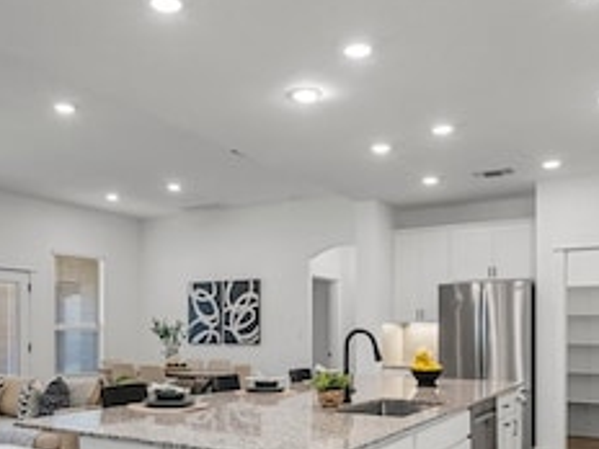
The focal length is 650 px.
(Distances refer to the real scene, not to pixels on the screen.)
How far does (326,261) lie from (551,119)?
394 cm

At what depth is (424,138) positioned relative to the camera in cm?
522

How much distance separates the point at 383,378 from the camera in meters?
4.70

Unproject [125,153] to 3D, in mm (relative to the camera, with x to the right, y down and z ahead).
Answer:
(-1667, -618, 6334)

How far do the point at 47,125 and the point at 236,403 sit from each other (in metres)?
3.22

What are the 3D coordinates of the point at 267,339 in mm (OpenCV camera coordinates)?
(-440, 1550, 8413)

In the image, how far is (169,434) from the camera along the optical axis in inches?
88.7

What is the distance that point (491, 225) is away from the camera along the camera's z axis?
23.2ft

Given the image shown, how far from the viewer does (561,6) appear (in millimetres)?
3194

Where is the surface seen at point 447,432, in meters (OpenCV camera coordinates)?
(0.73, 1.04, 3.13)

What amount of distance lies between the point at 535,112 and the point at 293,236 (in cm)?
432

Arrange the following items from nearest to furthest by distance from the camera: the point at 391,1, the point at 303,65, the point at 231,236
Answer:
the point at 391,1 → the point at 303,65 → the point at 231,236

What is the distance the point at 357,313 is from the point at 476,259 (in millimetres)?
1404

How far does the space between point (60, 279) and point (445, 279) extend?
4900 mm

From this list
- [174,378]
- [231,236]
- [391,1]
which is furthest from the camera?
[231,236]

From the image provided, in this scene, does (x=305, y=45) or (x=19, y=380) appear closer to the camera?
(x=305, y=45)

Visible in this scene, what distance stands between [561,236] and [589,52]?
120 inches

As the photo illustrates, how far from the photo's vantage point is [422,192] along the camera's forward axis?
23.5ft

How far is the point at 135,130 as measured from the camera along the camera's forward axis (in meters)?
5.65

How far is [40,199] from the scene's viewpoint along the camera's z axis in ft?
27.0

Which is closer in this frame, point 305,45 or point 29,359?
point 305,45

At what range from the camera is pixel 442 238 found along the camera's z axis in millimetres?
7358

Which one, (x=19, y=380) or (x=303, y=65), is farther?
(x=19, y=380)
